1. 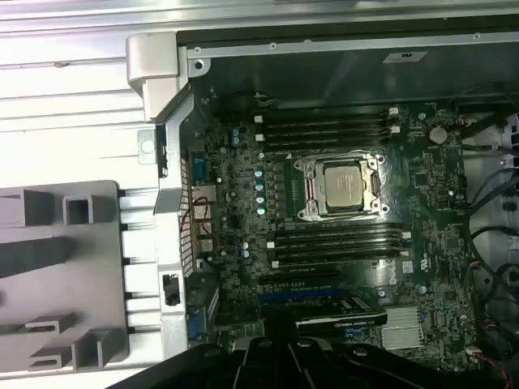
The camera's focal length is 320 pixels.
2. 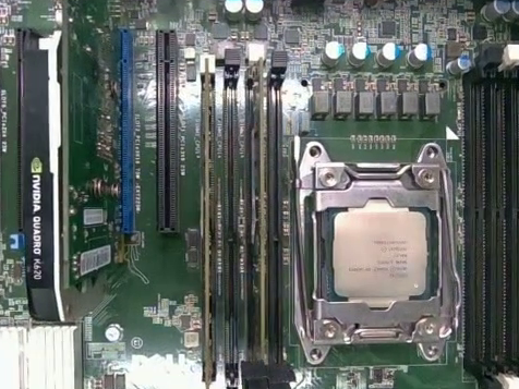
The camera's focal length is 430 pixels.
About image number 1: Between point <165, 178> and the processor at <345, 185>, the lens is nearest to point <165, 178>.
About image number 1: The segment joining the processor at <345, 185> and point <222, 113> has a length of 15.7 cm.
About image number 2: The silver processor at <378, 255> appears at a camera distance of 19.7 cm.
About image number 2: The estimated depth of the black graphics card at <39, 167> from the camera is 12.5 cm.
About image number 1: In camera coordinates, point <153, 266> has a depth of 37.0 cm.
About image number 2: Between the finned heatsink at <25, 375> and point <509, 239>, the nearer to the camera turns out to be the finned heatsink at <25, 375>.
